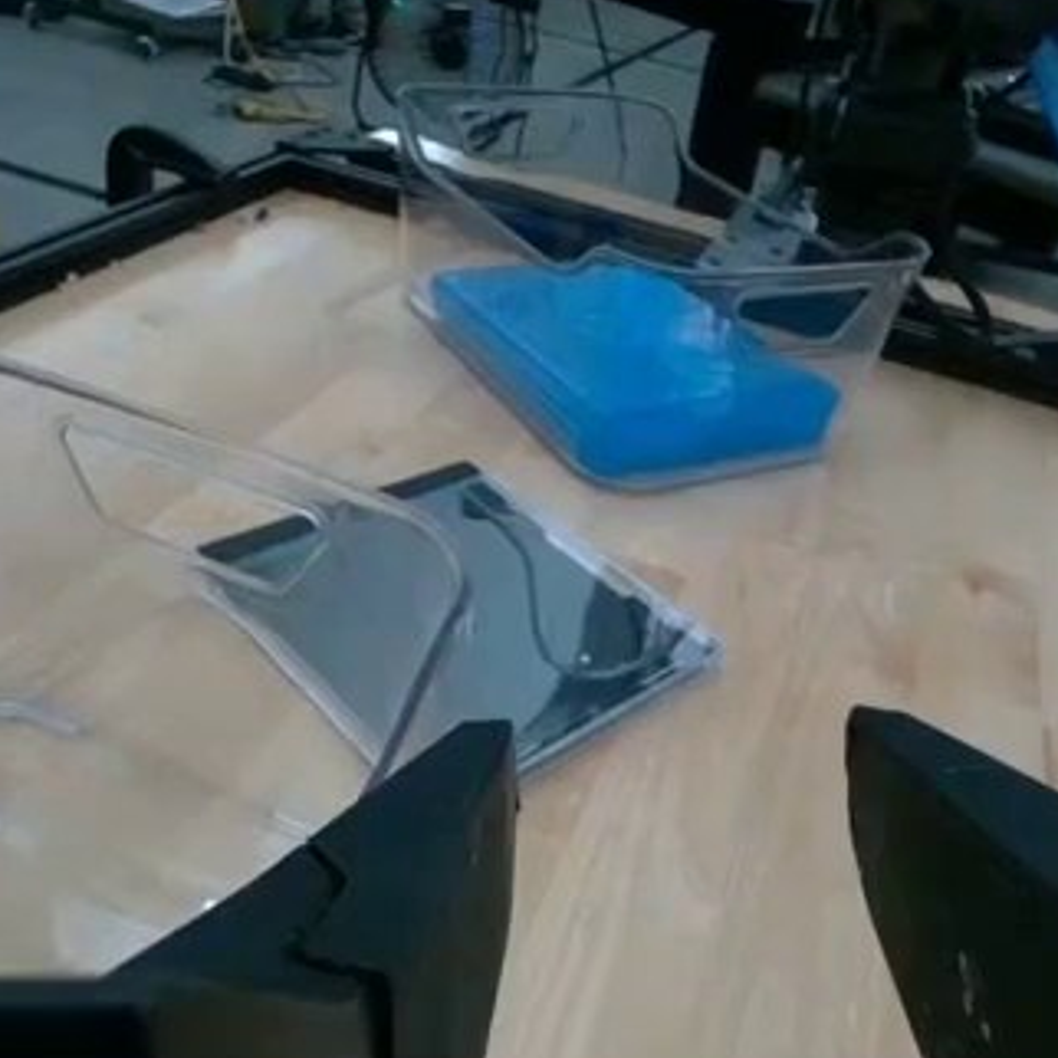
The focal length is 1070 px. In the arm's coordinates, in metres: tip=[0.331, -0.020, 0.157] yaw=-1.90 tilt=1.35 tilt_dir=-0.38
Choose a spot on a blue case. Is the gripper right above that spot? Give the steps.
Blue case: pixel (652, 389)
Going straight down, the gripper lands: below the image
Offset right in the image ≈ 0.050 m
Offset up in the image ≈ 0.373 m
Image right, in the arm's axes = (cos(yaw), sin(yaw)) = (cos(-1.90), sin(-1.90)) = (-0.323, -0.946)
Image up, in the arm's axes = (-sin(yaw), cos(yaw)) = (0.946, -0.323)
Move = offset right × image right + offset up × image up = 0.050 × (-0.323, -0.946) + 0.373 × (0.946, -0.323) = (0.337, -0.168) m
Target = tip + move = (0.331, -0.020) + (0.337, -0.168) = (0.668, -0.188) m
Length of the move = √(0.337² + (-0.168)²) = 0.377 m
Lined up (within 0.02 m)? 0.377 ≥ 0.02, so no
